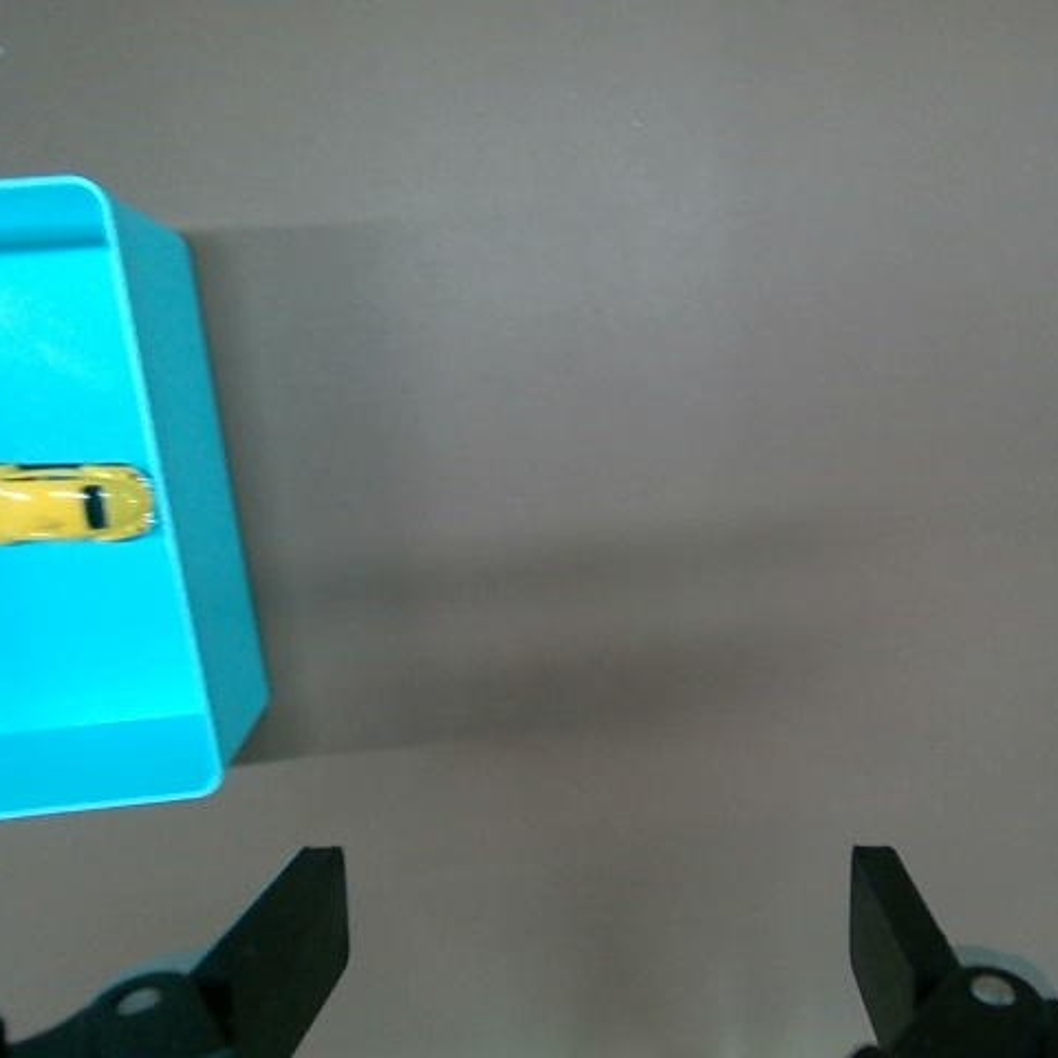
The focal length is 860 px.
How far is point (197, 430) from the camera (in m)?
0.478
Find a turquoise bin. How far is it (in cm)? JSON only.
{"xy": [102, 662], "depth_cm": 54.7}
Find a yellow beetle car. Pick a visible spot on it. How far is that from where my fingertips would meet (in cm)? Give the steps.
Where the fingertips would meet: at (601, 861), depth ≈ 16.4 cm
Yellow beetle car: at (9, 501), depth ≈ 49.3 cm
Ahead = object depth - fingertip depth = 49.3 - 16.4 = 32.9 cm
Right of the fingertips ≈ -36.6 cm
Down from the fingertips ≈ -8.4 cm
Straight-line distance = √(ahead² + right² + down²) = √(32.9² + (-36.6)² + (-8.4)²) = 49.9 cm
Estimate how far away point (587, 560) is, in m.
0.553
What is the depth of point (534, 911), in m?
0.604
